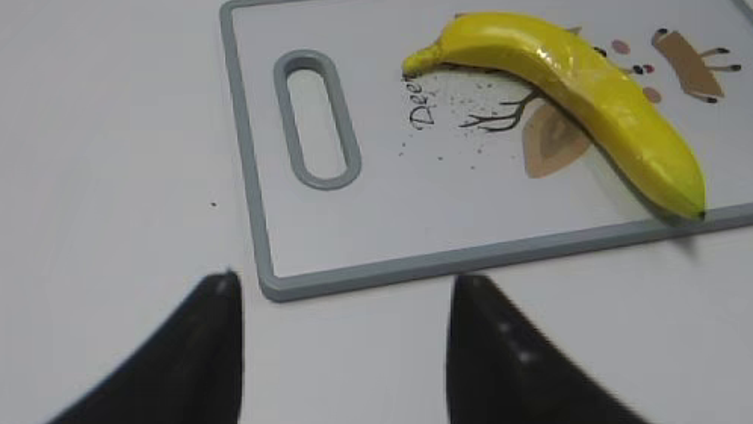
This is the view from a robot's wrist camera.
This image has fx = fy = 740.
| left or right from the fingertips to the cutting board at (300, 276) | left |
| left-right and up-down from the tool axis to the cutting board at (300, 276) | left: 0.02 m; down: 0.12 m |
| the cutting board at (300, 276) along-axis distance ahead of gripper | 0.22 m |
